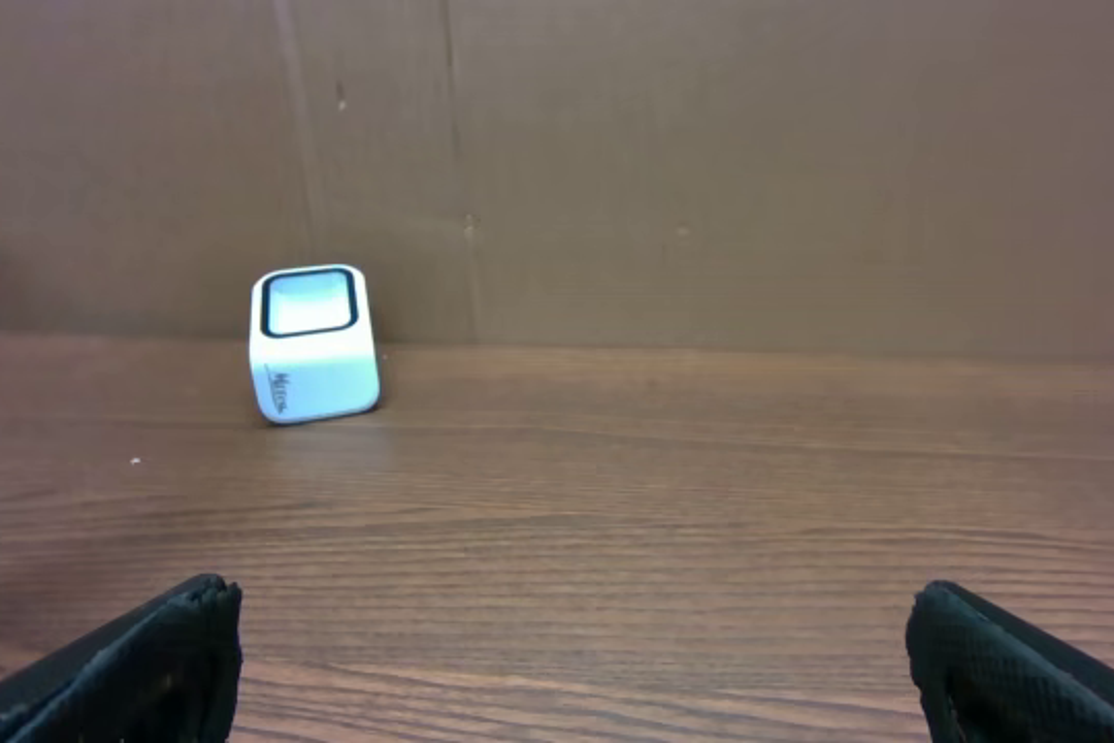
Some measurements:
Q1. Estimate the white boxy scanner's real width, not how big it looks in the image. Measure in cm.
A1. 8.7 centimetres

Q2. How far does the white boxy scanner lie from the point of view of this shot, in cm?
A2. 50.6 centimetres

